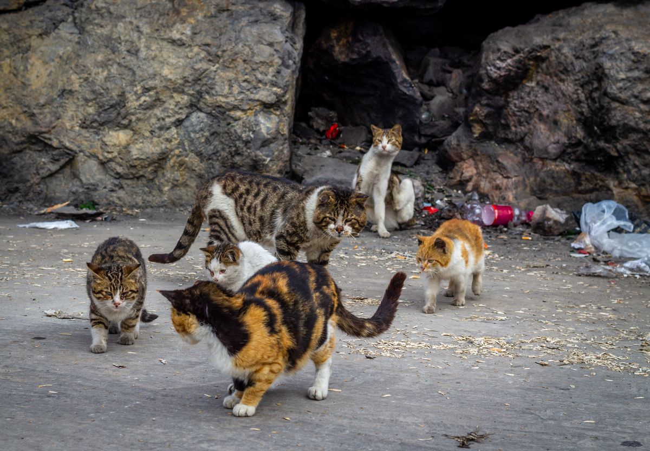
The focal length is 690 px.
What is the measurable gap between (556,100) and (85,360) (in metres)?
9.68

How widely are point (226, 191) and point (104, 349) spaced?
287 cm

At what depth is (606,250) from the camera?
9.84 meters

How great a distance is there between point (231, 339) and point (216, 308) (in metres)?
0.18

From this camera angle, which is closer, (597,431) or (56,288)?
(597,431)

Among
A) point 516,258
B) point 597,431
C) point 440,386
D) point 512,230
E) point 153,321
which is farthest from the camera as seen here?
point 512,230

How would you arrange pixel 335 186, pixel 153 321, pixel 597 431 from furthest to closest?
pixel 335 186 > pixel 153 321 > pixel 597 431

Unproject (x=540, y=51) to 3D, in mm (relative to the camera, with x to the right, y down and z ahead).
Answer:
(3734, -3003, 11891)

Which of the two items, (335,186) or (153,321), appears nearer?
(153,321)

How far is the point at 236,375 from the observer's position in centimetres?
369

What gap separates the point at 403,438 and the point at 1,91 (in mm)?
10395

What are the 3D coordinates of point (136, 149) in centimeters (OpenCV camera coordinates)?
(-323, -130, 1176)

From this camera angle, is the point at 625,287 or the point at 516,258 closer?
the point at 625,287

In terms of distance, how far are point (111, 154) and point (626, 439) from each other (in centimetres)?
991

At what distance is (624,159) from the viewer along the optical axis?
11.3 meters

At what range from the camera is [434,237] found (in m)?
6.73

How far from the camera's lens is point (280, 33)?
39.0 ft

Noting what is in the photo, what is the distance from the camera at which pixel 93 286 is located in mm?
4914

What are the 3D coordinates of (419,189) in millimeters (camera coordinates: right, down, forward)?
(1666, -635, 12117)

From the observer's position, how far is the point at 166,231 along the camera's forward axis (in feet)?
33.7

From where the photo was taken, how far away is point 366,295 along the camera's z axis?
710 centimetres

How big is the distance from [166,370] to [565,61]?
31.4 feet

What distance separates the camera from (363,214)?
6809mm
